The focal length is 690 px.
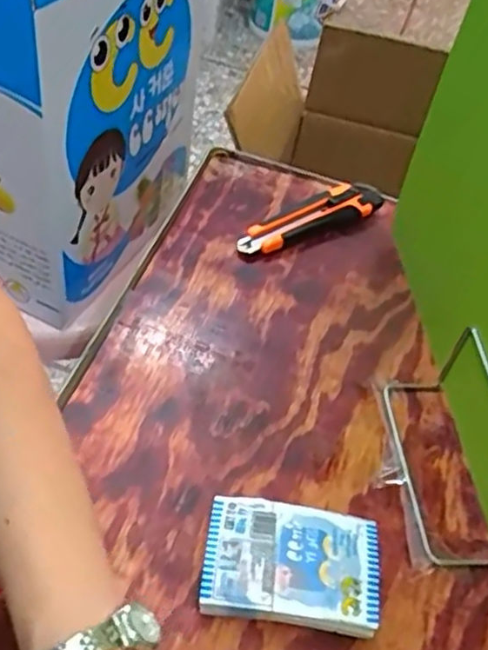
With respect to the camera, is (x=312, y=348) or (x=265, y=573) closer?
(x=265, y=573)

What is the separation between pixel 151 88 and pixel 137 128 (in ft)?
0.145

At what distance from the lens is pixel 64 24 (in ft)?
1.890

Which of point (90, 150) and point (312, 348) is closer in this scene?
point (312, 348)

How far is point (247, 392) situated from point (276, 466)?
0.067 meters

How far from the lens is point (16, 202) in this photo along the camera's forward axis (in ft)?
2.261

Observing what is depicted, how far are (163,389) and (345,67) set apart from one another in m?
0.601

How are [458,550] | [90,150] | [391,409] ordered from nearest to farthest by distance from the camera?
1. [458,550]
2. [391,409]
3. [90,150]

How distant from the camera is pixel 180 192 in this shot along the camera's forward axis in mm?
947

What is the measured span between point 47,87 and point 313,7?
1732 mm

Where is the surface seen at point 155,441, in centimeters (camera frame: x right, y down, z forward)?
(-6.4, 8.4, 48.9)

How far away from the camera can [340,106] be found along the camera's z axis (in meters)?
0.976

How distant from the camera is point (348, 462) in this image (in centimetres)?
50.2

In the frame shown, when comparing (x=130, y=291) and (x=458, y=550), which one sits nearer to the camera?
(x=458, y=550)

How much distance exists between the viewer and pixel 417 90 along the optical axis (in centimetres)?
88.9

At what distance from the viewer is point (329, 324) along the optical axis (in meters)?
0.590

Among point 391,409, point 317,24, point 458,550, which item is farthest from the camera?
point 317,24

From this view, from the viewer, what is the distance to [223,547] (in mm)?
418

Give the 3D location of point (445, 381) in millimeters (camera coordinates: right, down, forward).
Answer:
(159, 45, 554)

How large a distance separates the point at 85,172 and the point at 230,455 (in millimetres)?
347

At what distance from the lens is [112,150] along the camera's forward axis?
2.344ft

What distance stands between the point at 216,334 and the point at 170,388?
68 millimetres

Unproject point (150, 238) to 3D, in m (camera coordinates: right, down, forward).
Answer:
(-0.125, -0.114, 0.922)
